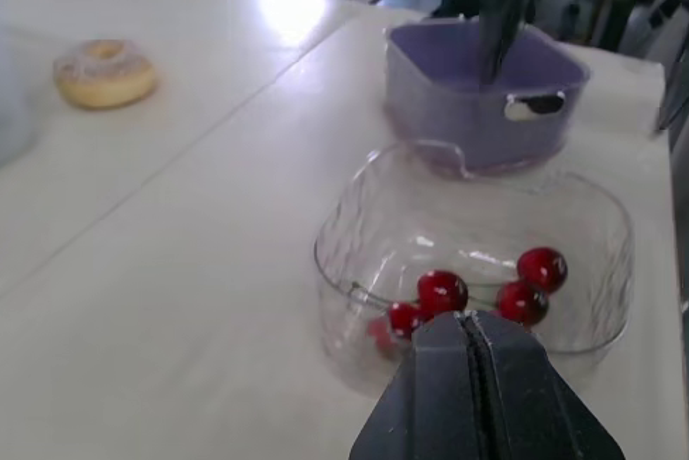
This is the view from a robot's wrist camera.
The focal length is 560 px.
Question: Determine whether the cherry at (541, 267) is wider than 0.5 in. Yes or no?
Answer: Yes

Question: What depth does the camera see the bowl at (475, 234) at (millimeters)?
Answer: 395 mm

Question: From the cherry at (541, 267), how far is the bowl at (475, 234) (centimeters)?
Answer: 6 cm

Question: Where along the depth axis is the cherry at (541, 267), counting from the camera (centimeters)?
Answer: 35 cm

